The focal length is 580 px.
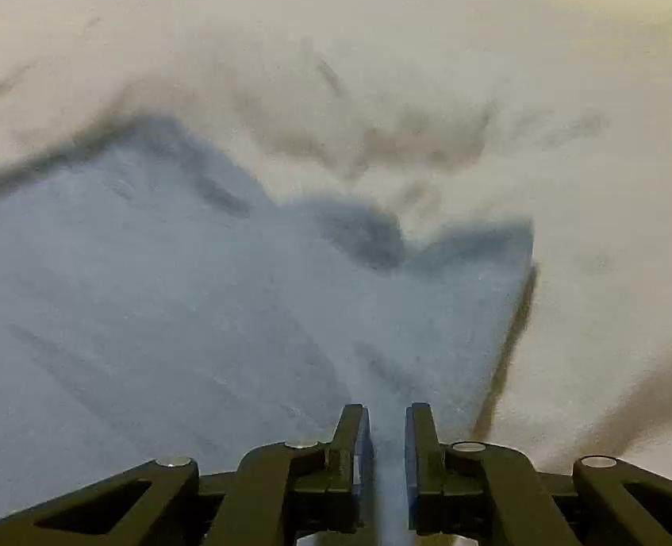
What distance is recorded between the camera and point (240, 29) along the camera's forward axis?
45.1 centimetres

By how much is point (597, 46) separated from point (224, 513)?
664 mm

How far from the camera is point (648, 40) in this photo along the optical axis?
640 millimetres

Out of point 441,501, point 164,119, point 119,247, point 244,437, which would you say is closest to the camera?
point 441,501

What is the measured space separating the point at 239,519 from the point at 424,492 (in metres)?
0.034

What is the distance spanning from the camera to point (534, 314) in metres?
0.220

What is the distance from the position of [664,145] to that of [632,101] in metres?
0.128

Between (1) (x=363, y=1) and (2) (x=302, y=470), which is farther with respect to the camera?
(1) (x=363, y=1)

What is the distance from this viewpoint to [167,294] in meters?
0.217

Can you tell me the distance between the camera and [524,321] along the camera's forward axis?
0.716 ft

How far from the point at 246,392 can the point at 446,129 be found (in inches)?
11.62

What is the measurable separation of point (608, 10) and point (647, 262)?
864mm

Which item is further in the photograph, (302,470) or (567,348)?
(567,348)

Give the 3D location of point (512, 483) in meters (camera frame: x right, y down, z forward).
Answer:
(0.026, 0.032, 0.082)

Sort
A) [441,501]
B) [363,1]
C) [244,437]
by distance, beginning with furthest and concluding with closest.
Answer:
[363,1]
[244,437]
[441,501]

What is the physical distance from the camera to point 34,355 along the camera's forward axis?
17.4 cm

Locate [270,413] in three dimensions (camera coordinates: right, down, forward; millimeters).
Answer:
(-21, 43, 177)

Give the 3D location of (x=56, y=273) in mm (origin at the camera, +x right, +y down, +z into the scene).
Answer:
(-115, 0, 221)

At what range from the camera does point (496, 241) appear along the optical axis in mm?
261

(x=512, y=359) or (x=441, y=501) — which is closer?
(x=441, y=501)

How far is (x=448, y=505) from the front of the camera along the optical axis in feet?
0.295

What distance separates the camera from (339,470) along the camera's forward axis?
0.098 metres

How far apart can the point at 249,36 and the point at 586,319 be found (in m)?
0.359
